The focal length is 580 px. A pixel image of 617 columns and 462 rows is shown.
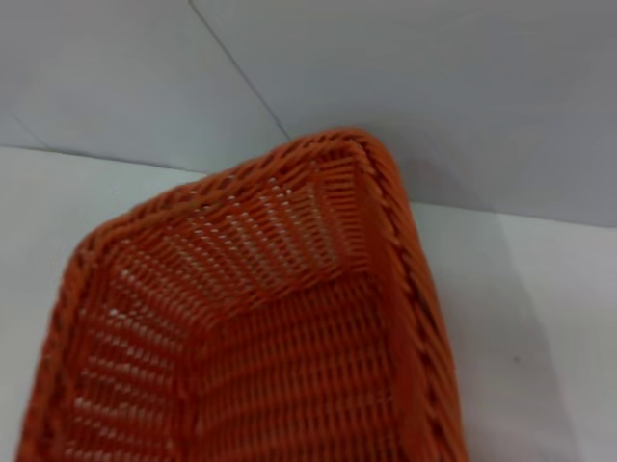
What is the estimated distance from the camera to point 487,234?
0.377 meters

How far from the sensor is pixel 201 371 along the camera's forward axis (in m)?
0.401

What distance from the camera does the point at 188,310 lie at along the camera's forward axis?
1.339 ft

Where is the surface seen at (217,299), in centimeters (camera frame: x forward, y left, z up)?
(41.2, 6.9, -4.8)

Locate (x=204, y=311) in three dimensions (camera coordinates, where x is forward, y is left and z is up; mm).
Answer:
(414, 78, -56)

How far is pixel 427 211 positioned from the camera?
0.403 meters

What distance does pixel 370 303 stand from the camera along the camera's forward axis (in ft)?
1.223

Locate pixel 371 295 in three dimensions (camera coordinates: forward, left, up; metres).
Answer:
(0.376, -0.037, -0.041)

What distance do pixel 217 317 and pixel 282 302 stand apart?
0.051 metres

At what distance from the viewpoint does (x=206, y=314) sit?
1.362ft

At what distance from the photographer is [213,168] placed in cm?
49.2

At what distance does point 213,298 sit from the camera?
1.350 ft

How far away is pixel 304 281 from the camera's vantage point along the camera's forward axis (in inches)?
15.74
